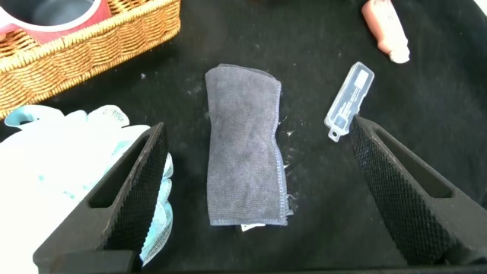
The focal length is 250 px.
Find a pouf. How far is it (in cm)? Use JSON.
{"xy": [46, 153], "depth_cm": 16.6}
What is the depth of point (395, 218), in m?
0.09
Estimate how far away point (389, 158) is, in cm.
8.9
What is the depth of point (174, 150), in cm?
27.4
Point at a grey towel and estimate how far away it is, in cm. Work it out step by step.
Location: (243, 153)
Opposite edges: (239, 66), (251, 223)
Apparent size = √((251 − 239)² + (223 − 66)²) = 157 px
Real size ≈ 17.3 cm
Depth = focal length × real size ÷ apparent size = 250 × 17.3 ÷ 157 = 27.5 cm
